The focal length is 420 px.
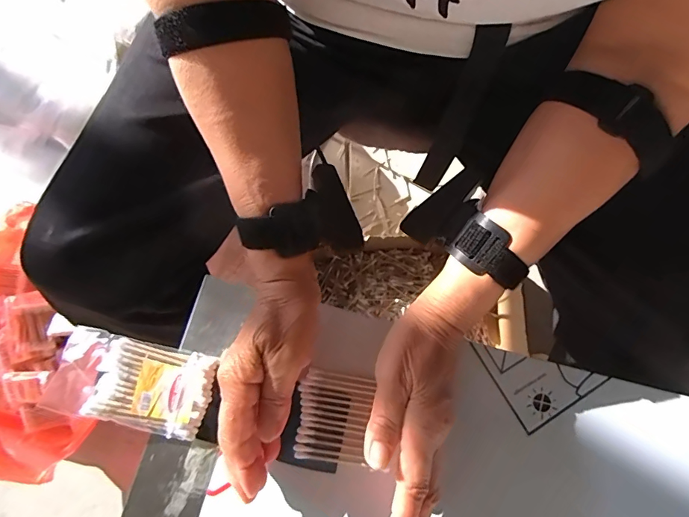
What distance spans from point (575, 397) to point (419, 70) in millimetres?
283

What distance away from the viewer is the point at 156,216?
0.367 m

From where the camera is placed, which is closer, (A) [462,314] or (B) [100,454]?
(A) [462,314]

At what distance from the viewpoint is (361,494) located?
0.324 meters

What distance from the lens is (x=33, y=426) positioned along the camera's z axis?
0.719 m

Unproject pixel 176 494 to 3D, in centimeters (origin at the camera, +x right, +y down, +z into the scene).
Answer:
(-12.6, 17.8, 32.7)

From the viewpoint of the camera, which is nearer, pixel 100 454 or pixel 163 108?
pixel 163 108

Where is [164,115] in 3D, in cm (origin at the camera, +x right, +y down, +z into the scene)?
(-14.1, -11.3, 34.3)

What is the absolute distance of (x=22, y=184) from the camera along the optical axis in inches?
34.08

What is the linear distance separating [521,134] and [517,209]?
5.7 centimetres

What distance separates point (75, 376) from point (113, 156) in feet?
0.565

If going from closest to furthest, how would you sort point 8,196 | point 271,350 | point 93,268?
1. point 271,350
2. point 93,268
3. point 8,196

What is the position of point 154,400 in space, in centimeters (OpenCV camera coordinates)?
(-14.2, 10.7, 32.7)

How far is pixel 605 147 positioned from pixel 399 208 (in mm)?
611

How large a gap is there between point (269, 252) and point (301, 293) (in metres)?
0.035

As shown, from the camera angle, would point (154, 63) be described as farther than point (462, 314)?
Yes

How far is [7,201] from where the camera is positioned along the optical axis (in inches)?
33.55

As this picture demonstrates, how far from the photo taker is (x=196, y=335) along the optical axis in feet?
1.166

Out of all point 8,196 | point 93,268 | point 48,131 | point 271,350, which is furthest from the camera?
point 8,196

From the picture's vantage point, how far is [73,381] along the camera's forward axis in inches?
12.98

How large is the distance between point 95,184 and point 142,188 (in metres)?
0.035

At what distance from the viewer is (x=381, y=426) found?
0.872 ft

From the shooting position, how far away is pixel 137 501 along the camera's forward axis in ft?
1.075
